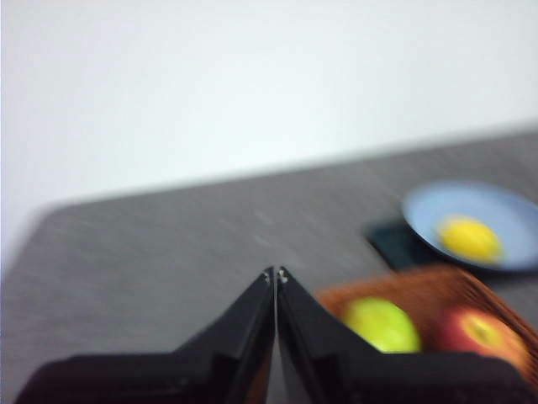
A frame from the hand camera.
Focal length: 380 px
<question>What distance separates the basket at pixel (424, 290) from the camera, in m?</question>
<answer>0.438 meters</answer>
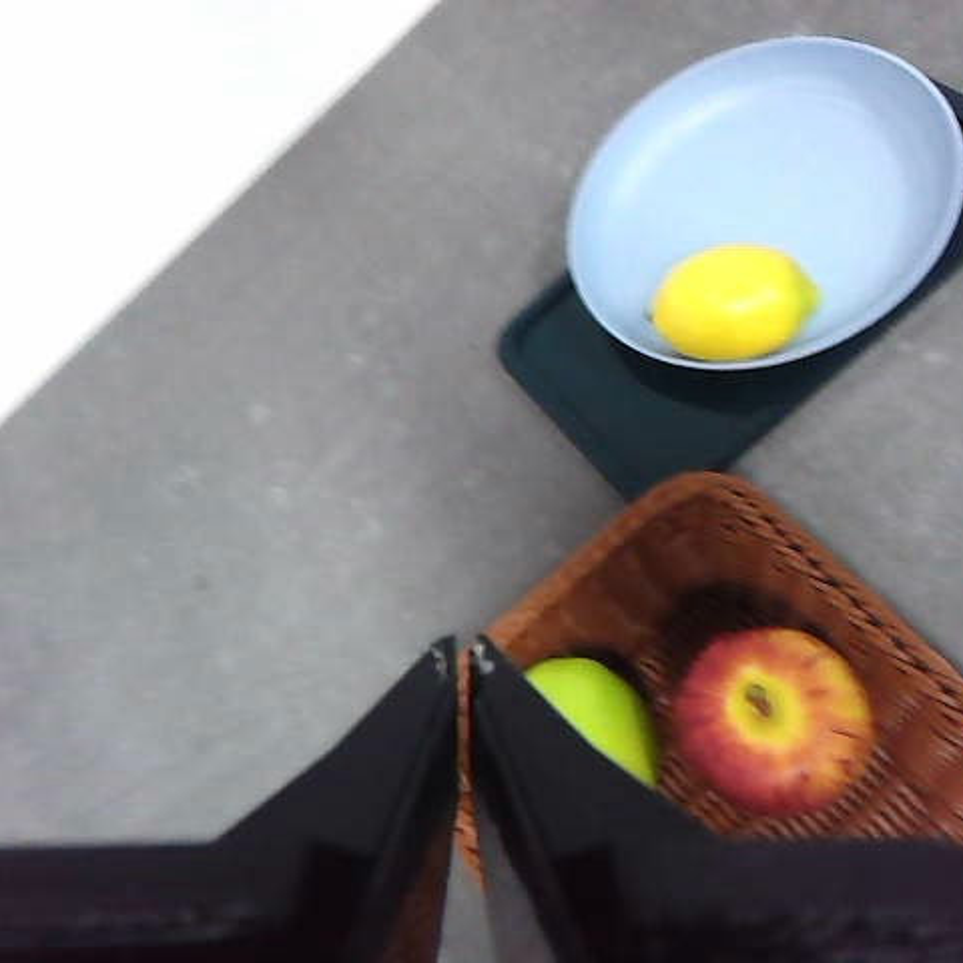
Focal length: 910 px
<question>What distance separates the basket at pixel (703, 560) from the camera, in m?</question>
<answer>0.432 meters</answer>
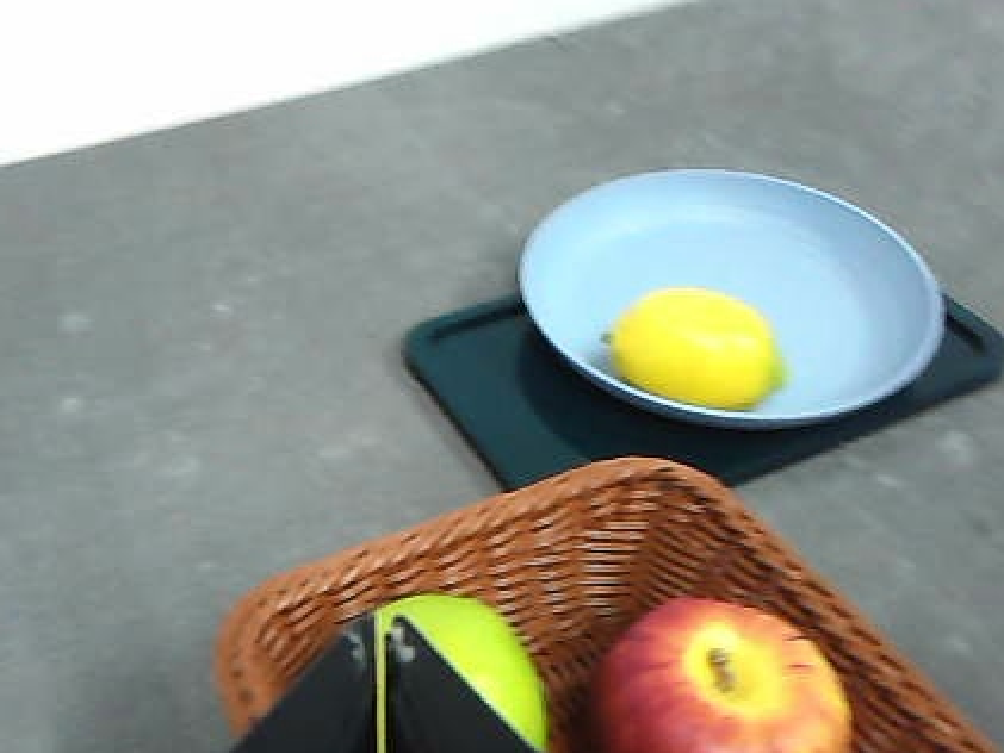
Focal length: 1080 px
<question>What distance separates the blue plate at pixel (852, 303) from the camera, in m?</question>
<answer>0.573 meters</answer>
